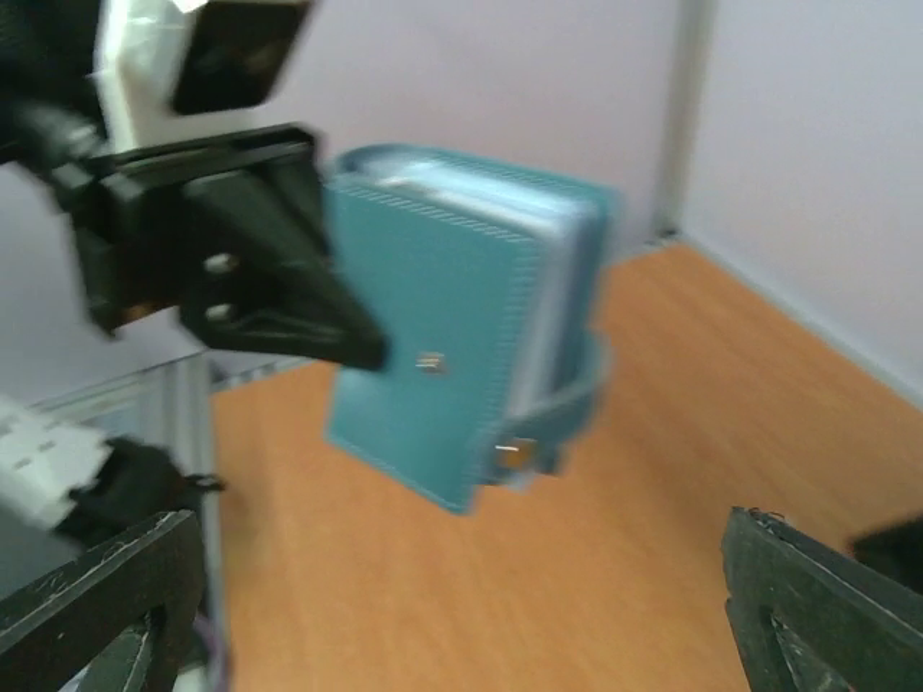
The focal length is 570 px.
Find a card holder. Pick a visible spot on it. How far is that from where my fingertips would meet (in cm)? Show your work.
Where the fingertips would meet: pixel (461, 542), depth ≈ 9.5 cm
Card holder: pixel (450, 274), depth ≈ 15.8 cm
Forward = object depth - fingertip depth = 15.8 - 9.5 = 6.3 cm
Right of the fingertips ≈ -0.3 cm
Down from the fingertips ≈ -5.2 cm
Distance = √(forward² + right² + down²) = √(6.3² + (-0.3)² + (-5.2)²) = 8.2 cm
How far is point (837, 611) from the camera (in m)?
0.067
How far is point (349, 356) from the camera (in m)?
0.190
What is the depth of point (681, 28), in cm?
73.3
